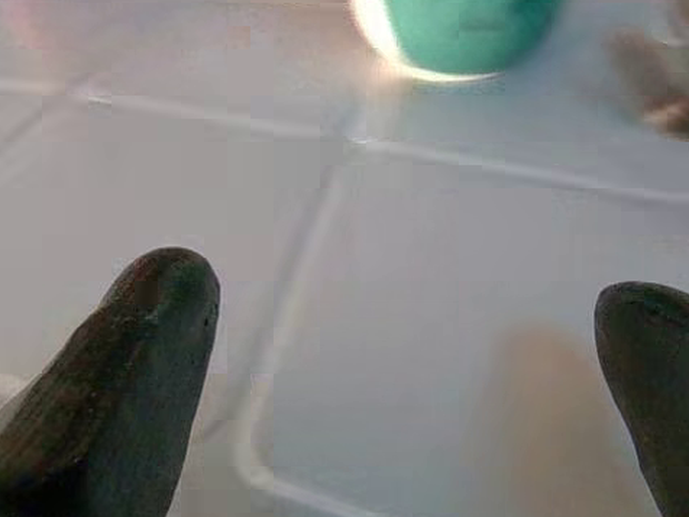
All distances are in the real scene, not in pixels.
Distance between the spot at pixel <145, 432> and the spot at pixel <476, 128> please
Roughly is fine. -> 14 centimeters
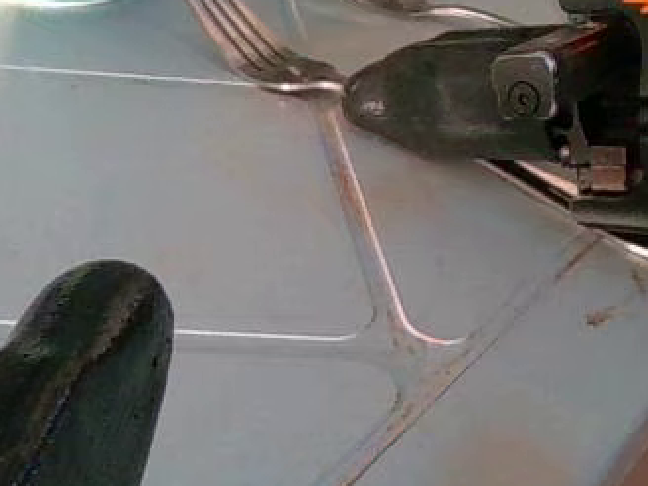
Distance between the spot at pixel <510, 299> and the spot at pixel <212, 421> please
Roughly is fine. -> 7 centimeters
